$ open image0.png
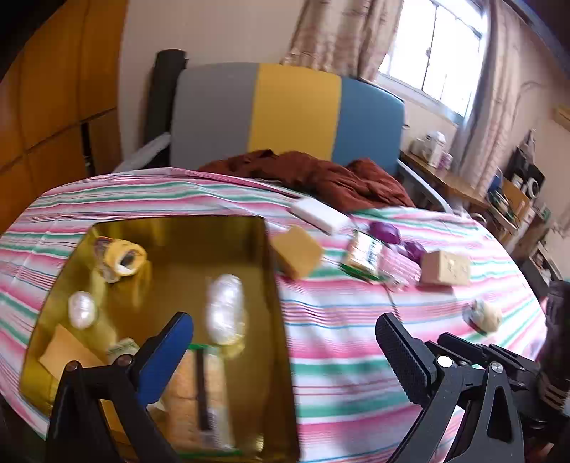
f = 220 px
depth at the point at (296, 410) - 11.9 centimetres.
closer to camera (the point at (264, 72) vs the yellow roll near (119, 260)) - The yellow roll near (119, 260).
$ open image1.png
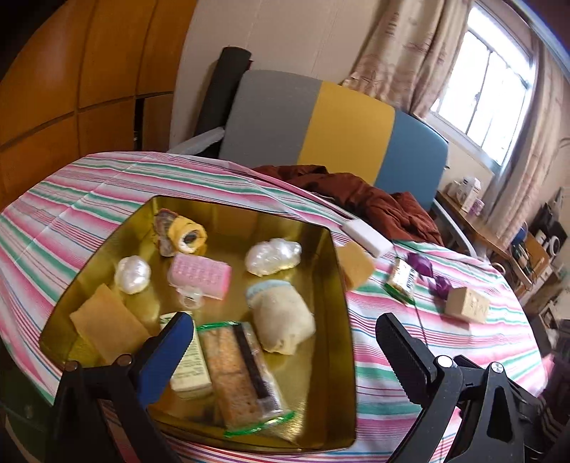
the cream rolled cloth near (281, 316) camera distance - 19.4 centimetres.
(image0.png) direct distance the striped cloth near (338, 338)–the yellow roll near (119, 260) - 27.9 centimetres.
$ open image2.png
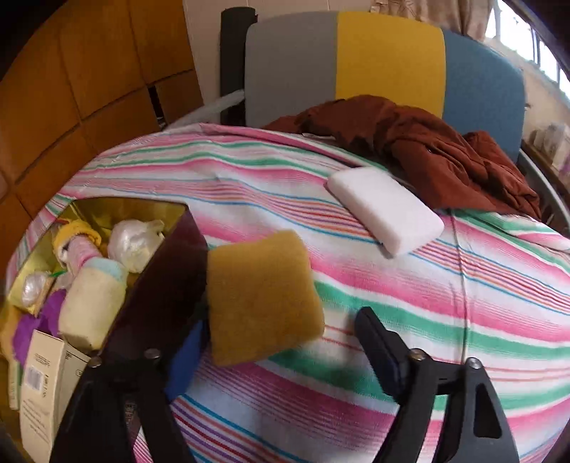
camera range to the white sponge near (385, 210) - 15.4 centimetres.
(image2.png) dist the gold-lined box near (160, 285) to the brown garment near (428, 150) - 25.0 centimetres.
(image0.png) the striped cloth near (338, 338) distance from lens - 22.4 centimetres.
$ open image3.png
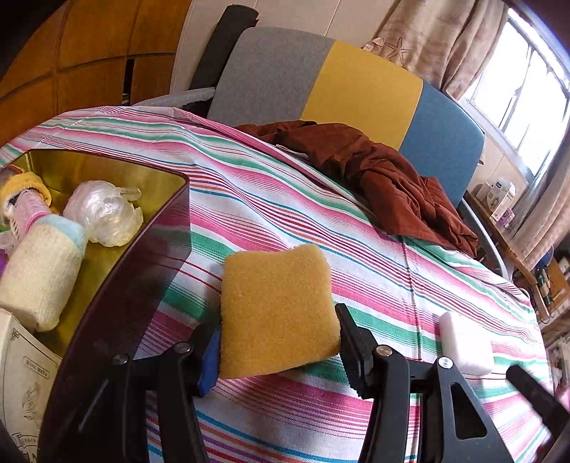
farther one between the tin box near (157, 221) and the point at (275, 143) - The point at (275, 143).
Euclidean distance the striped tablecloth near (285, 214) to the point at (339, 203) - 8.1 centimetres.
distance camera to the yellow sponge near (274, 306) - 10.0 centimetres.
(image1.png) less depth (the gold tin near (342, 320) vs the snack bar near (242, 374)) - The snack bar.
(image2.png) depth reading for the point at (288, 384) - 10.2 centimetres.
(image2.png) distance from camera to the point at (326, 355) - 10.8 centimetres.
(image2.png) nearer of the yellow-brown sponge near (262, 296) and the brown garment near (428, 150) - The yellow-brown sponge.
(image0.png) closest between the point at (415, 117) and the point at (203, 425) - The point at (203, 425).
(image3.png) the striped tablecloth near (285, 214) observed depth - 19.9 centimetres.
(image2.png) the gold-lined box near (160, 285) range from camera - 10.3 centimetres.
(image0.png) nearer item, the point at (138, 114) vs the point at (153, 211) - The point at (153, 211).
